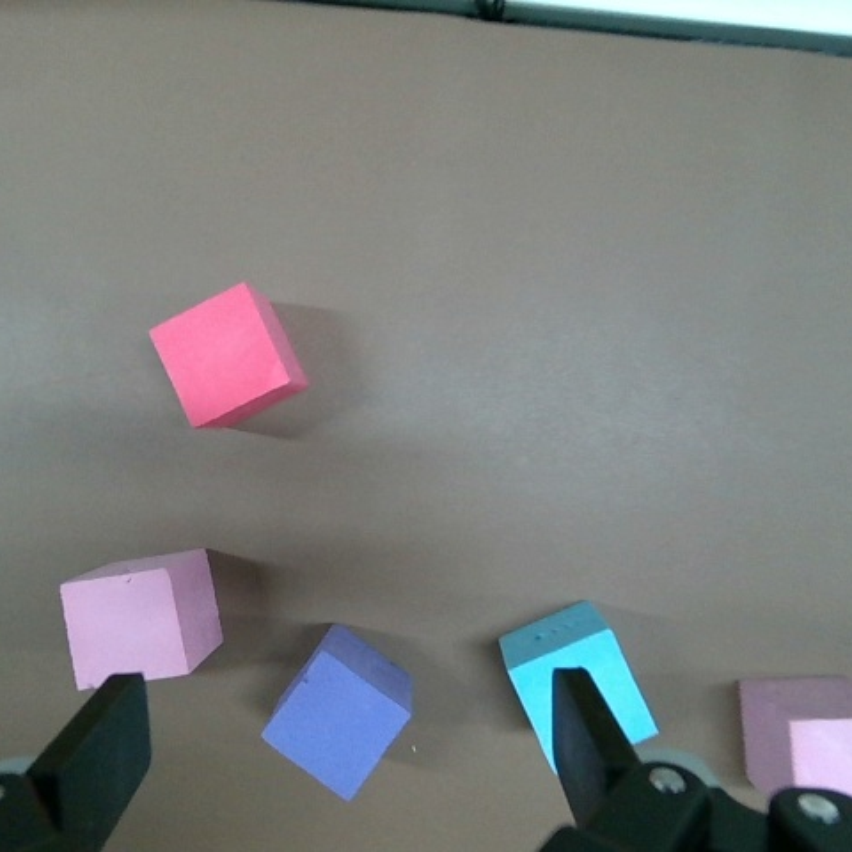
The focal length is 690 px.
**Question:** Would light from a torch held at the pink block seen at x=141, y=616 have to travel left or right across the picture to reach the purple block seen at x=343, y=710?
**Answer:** right

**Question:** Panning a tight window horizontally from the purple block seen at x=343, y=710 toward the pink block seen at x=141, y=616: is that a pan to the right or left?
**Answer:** left

